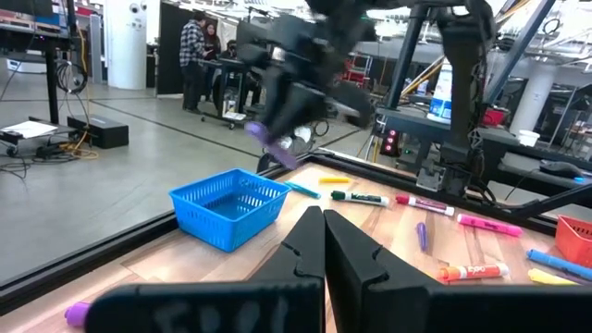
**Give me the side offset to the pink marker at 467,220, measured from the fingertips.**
My estimate is 25.5 cm to the right.

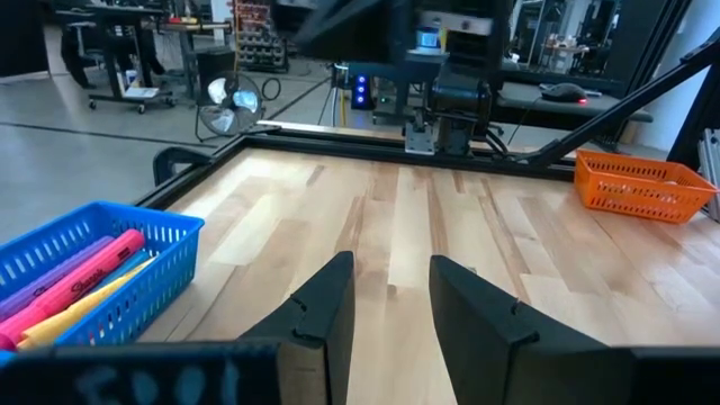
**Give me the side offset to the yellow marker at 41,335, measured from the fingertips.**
My estimate is 21.4 cm to the left.

